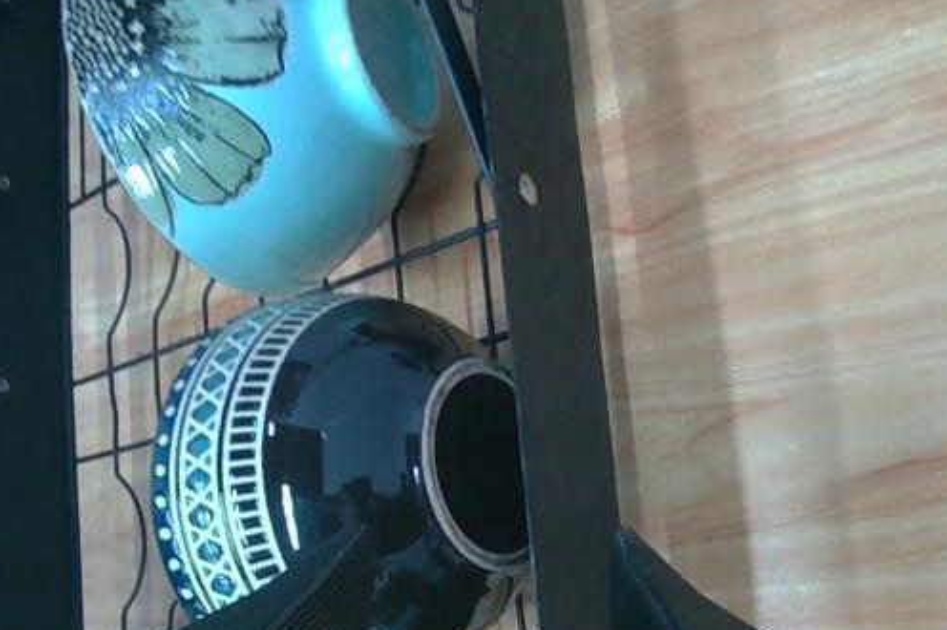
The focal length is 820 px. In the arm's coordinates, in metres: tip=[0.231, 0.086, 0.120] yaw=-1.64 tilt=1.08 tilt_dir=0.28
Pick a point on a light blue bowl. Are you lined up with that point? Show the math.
Light blue bowl: pixel (256, 86)
Where the gripper would land, going straight down: (709, 537)
Gap right in the image ≈ -0.080 m
Gap up in the image ≈ 0.117 m
Image right, in the arm's axes = (cos(yaw), sin(yaw)) = (cos(-1.64), sin(-1.64)) = (-0.069, -0.998)
Image up, in the arm's axes = (-sin(yaw), cos(yaw)) = (0.998, -0.069)
Move = gap right × image right + gap up × image up = -0.080 × (-0.069, -0.998) + 0.117 × (0.998, -0.069) = (0.122, 0.072) m
Goal = tip + move = (0.231, 0.086) + (0.122, 0.072) = (0.353, 0.158) m
Length of the move = √(0.122² + 0.072²) = 0.142 m
Lined up (within 0.02 m)? 0.142 ≥ 0.02, so no
